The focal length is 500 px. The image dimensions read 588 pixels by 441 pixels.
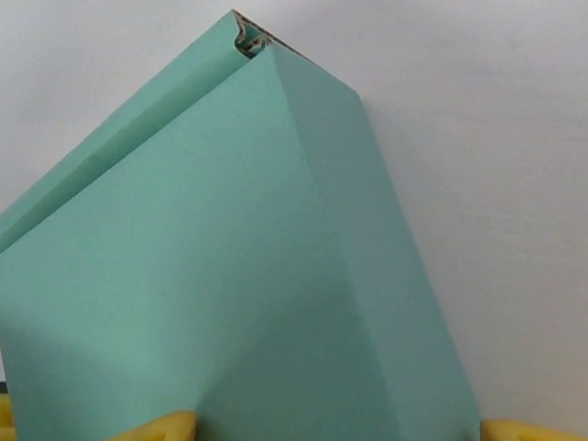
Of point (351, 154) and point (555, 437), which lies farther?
point (351, 154)

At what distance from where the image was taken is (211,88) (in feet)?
0.30

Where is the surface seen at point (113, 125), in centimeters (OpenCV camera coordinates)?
(-3.6, -1.9, 10.5)

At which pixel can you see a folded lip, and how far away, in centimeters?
(103, 156), 10.8 centimeters

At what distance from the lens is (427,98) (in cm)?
10.7

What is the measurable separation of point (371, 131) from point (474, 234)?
3.2 centimetres

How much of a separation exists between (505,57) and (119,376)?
0.330 ft

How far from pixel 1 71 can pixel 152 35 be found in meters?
0.09

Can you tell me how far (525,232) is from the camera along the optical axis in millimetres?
93

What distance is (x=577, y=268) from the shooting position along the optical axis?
87mm

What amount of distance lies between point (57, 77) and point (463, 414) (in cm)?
17.3

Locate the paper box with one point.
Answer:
[245,329]

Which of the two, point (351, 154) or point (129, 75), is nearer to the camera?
point (351, 154)

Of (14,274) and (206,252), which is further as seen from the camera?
(14,274)

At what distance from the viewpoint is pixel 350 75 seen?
0.12 meters

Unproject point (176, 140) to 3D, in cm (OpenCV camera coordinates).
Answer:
(-2.2, -1.5, 9.7)

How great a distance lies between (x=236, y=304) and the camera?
86mm

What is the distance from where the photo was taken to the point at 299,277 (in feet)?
0.26

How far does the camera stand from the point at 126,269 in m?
0.10
